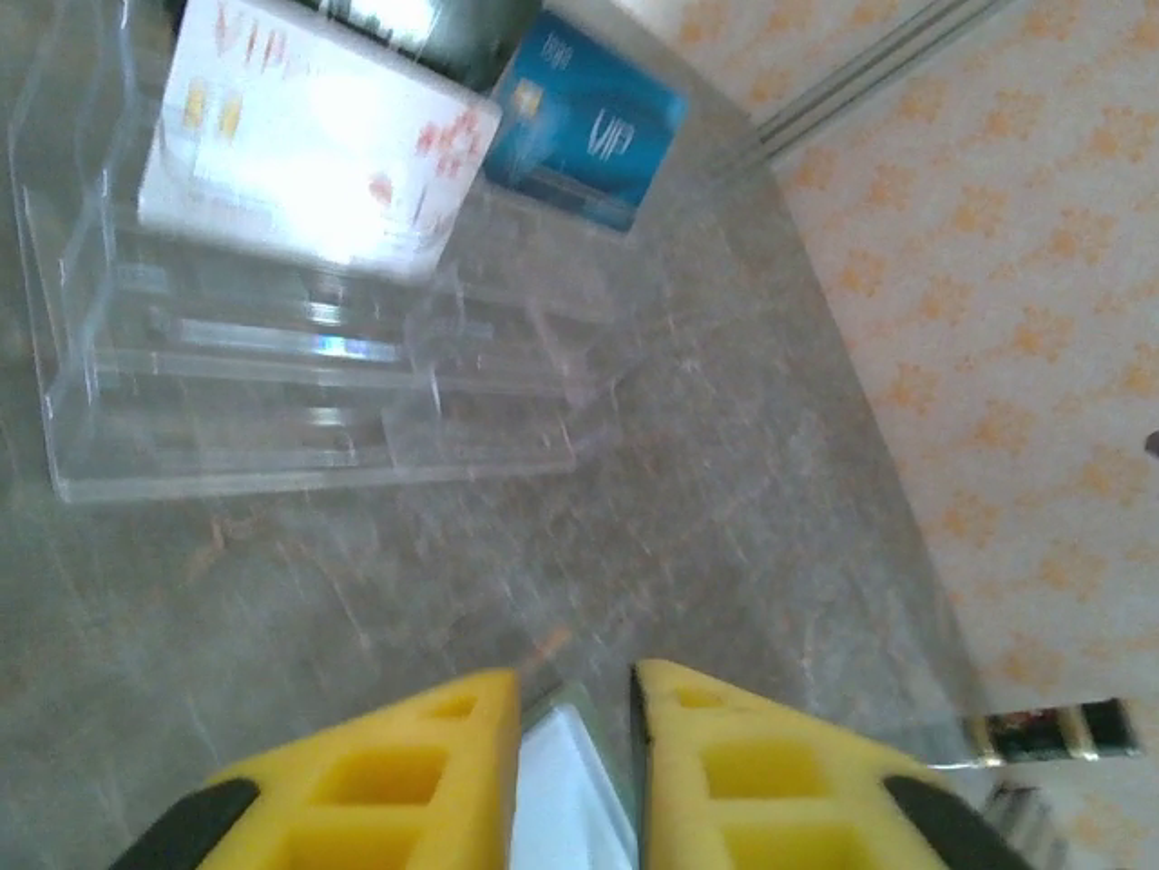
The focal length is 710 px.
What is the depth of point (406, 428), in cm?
25.6
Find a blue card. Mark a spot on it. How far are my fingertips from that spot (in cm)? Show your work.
Where the fingertips would meet: pixel (579, 700), depth ≈ 9.4 cm
Blue card: pixel (589, 125), depth ≈ 24.3 cm
Ahead = object depth - fingertip depth = 24.3 - 9.4 = 14.9 cm
Right of the fingertips ≈ 0.5 cm
Down from the fingertips ≈ -14.1 cm
Total distance = √(ahead² + right² + down²) = √(14.9² + 0.5² + (-14.1)²) = 20.5 cm
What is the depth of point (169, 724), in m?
0.168
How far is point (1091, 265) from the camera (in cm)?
64.6
